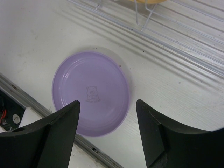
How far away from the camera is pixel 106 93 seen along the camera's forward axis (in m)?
0.324

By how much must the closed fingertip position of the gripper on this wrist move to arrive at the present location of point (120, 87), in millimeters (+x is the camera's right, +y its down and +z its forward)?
(22, -14, 165)

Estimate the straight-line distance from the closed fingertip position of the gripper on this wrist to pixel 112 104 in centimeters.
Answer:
17.4

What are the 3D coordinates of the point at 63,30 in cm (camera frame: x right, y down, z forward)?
(-12.4, -13.9, 34.8)

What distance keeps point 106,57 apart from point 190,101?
199 mm

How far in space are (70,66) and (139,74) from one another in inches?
6.58

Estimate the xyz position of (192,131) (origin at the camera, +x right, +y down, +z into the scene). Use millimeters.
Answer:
(36, 21, 62)

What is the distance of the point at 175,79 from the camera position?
27.8cm

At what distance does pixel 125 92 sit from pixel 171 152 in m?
0.252

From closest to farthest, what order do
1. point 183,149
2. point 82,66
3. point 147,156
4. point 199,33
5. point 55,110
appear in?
point 183,149 < point 147,156 < point 199,33 < point 82,66 < point 55,110

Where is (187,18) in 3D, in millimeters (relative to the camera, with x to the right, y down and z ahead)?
(143, -126, 262)

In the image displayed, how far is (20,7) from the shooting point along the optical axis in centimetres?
38.5

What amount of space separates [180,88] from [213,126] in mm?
93

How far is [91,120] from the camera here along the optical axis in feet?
1.092

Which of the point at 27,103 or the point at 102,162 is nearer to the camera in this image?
the point at 102,162

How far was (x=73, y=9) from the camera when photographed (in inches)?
13.17

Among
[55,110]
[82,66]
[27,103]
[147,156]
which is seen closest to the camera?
[147,156]

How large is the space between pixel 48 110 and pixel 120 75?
231 millimetres

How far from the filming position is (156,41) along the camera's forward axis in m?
0.283

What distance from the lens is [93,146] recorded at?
0.354m

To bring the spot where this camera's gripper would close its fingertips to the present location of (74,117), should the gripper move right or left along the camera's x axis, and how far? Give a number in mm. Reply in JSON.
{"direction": "left", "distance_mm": 30}

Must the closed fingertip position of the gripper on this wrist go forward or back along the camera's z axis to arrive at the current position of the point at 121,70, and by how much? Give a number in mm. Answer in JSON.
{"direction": "forward", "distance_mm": 159}

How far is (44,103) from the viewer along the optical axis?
1.277 feet

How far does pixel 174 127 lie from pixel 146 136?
1.51 inches

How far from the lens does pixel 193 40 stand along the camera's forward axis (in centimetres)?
26.2

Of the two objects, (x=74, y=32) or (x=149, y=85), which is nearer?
(x=149, y=85)

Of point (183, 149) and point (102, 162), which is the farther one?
point (102, 162)
